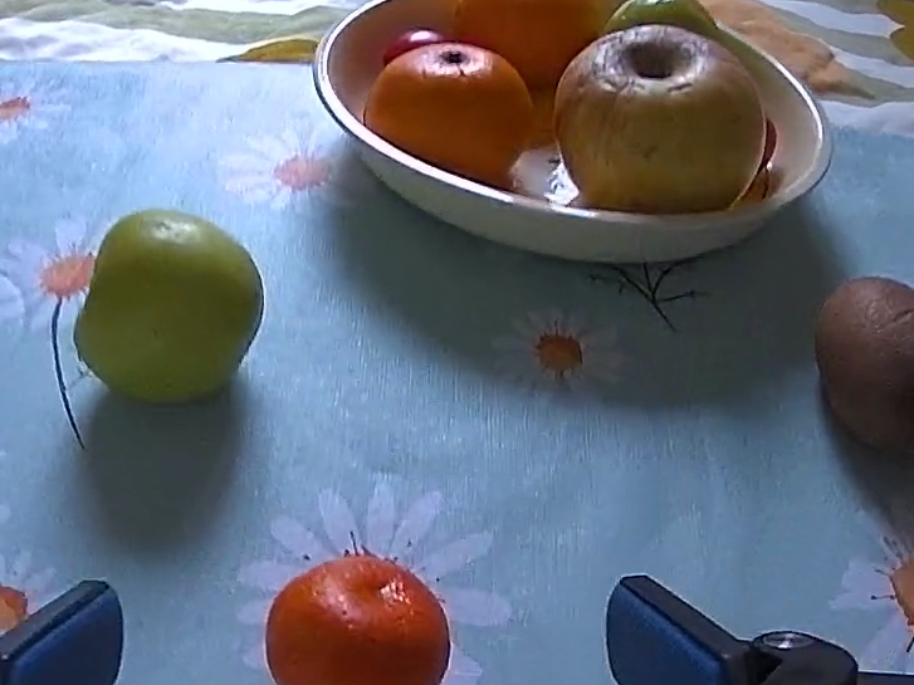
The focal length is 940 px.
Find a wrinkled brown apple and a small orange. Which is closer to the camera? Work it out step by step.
Wrinkled brown apple: at (655, 109), depth ~ 27.2 cm
Small orange: at (355, 631), depth ~ 18.1 cm
Compare the depths: 18.1 < 27.2
Closer to the camera: small orange
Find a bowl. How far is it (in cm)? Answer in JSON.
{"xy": [537, 216], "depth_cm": 27.5}
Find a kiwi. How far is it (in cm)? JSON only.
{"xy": [899, 376], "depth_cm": 23.5}
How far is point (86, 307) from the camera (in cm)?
24.0
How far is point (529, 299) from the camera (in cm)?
29.8
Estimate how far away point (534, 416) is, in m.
0.26
